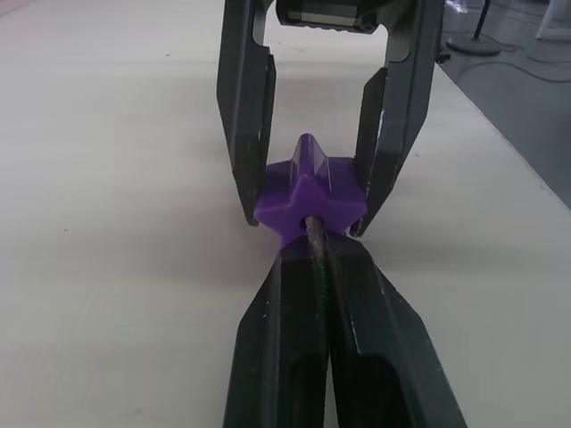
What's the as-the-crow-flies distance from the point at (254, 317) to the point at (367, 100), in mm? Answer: Straight line: 76 millimeters.
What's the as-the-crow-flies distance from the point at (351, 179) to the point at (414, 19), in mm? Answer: Straight line: 47 millimeters.
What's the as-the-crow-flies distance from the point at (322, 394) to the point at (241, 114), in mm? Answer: Straight line: 71 millimeters.
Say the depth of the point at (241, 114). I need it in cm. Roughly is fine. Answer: Around 10 centimeters.
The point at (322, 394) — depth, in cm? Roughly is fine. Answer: Depth: 6 centimeters.
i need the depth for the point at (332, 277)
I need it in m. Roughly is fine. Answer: It's roughly 0.07 meters from the lens.
